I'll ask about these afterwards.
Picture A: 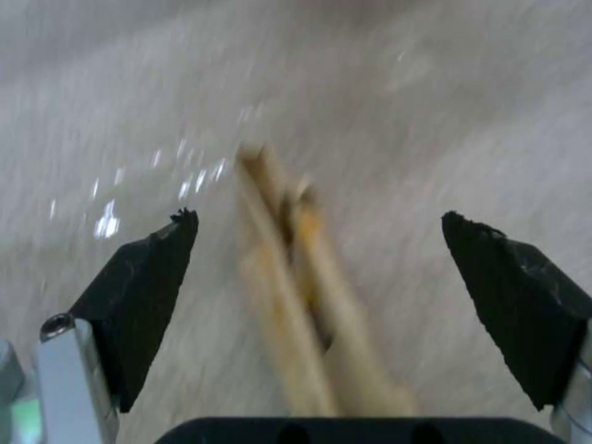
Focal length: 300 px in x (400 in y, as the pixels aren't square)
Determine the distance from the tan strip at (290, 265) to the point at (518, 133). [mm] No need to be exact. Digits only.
202
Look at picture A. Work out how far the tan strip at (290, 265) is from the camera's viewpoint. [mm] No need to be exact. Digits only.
154
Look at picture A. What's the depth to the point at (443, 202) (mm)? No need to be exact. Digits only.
213
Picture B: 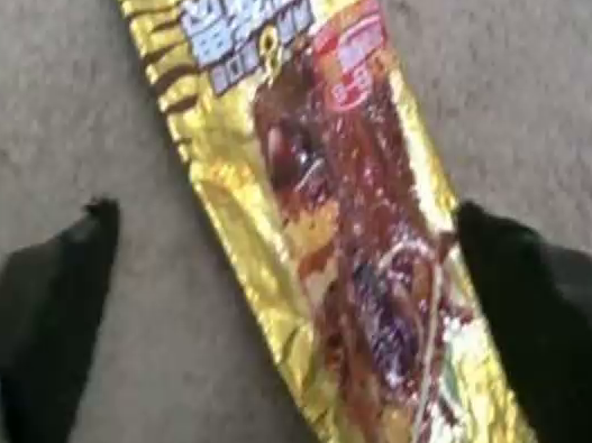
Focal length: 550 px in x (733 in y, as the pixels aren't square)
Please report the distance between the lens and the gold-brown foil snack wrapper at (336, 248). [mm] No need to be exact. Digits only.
136
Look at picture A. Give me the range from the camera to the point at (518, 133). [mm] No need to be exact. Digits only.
231
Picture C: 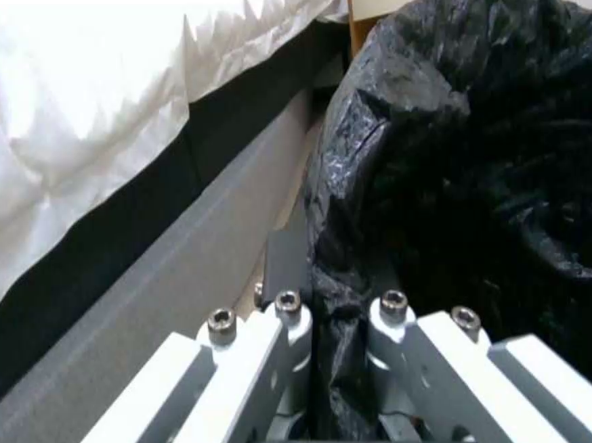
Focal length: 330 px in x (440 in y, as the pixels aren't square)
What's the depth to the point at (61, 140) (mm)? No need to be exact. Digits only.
338
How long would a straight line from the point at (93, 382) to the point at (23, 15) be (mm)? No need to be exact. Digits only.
314
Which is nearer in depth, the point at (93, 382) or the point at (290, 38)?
point at (93, 382)
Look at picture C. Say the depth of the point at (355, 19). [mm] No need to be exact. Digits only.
1024
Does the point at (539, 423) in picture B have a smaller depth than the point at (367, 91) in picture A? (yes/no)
yes
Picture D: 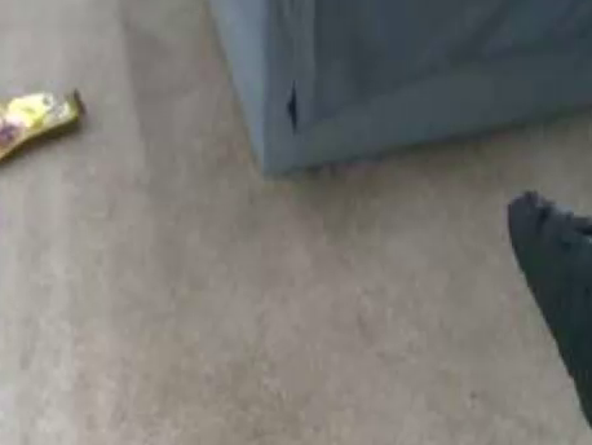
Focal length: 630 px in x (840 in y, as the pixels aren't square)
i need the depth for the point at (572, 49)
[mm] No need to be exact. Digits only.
649
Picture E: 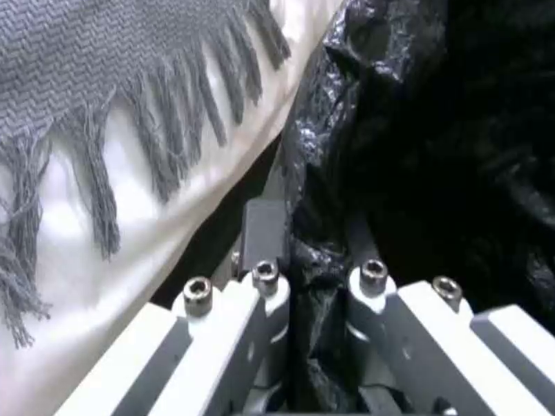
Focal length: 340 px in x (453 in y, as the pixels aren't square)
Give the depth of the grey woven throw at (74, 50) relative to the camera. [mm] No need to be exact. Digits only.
268
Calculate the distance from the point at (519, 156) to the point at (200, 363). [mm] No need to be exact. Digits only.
178
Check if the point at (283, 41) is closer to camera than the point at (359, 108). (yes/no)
no
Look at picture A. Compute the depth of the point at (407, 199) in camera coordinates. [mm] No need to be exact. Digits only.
216
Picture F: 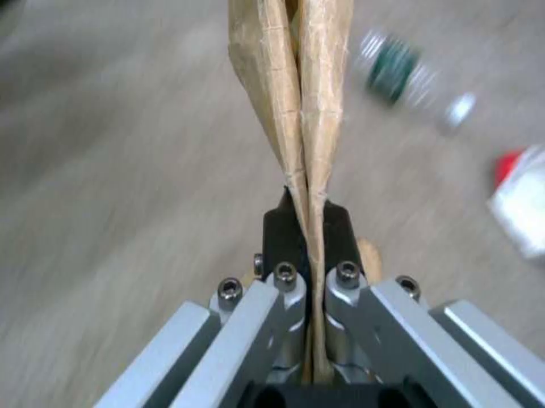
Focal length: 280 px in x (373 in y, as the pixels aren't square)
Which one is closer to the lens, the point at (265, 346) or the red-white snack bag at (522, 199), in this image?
point at (265, 346)
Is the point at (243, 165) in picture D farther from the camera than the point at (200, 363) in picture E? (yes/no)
yes
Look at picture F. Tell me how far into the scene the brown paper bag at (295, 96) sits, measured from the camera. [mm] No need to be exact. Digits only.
118
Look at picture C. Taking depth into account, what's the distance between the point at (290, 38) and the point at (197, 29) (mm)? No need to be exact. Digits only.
356
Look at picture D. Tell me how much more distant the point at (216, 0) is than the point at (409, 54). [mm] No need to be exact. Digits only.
209
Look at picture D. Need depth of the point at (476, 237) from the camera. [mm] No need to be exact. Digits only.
613
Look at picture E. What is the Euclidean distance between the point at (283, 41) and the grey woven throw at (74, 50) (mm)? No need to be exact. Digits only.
323
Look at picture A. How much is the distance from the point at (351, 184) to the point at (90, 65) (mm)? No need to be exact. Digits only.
264
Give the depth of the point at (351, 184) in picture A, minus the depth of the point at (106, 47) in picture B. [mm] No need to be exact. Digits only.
86
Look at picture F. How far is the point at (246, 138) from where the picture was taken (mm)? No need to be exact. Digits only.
402
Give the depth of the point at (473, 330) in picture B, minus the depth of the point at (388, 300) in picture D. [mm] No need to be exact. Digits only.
-428
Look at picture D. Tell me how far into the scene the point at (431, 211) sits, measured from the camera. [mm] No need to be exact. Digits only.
630
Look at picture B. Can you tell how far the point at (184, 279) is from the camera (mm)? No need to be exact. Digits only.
126
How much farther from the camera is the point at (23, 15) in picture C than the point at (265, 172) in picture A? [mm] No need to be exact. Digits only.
137
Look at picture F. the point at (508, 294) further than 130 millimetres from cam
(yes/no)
yes
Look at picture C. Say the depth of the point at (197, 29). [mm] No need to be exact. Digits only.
483
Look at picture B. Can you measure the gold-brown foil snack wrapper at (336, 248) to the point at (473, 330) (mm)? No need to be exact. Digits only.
38
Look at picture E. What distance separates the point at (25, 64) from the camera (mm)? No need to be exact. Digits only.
241
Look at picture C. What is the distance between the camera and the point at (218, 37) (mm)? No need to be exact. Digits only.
536
